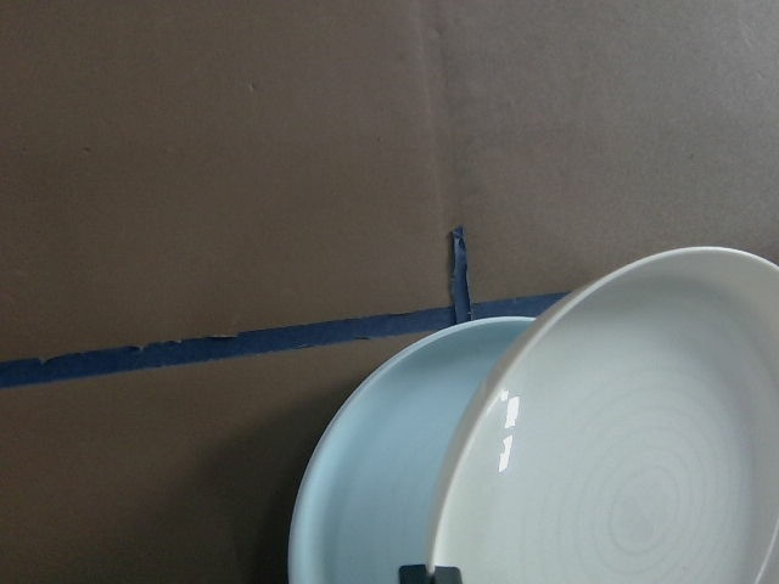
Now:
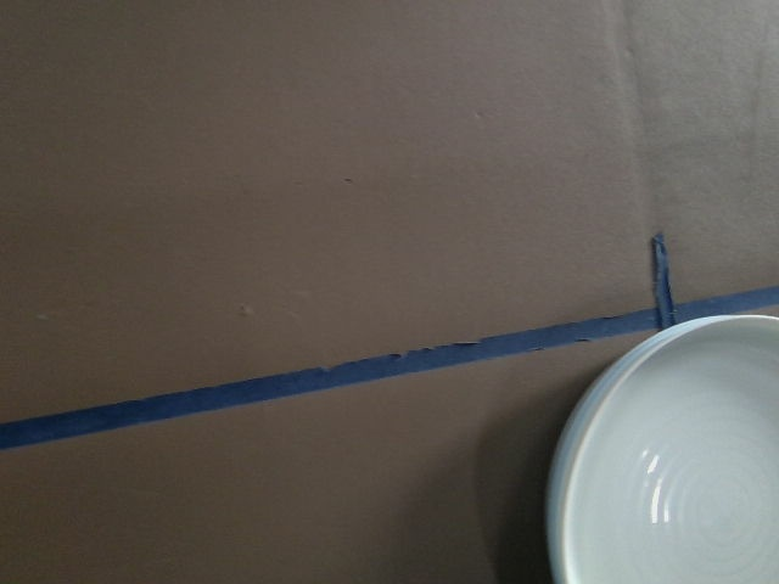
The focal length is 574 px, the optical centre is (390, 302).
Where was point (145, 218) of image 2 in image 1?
out of view
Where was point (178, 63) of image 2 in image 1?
out of view
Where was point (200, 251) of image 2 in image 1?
out of view
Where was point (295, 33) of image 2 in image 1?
out of view
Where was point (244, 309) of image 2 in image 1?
out of view
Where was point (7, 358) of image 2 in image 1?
out of view
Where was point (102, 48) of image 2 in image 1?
out of view
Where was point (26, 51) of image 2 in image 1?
out of view
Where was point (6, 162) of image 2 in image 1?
out of view
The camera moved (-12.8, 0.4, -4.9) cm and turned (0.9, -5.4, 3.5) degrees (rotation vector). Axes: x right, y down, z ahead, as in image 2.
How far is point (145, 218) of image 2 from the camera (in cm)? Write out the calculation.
Match in image 1: out of view, so can't triangulate
Depth by eye ≈ 25.5 cm
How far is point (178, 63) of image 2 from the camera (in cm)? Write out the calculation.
Match in image 1: out of view, so can't triangulate
Depth by eye ≈ 26.1 cm
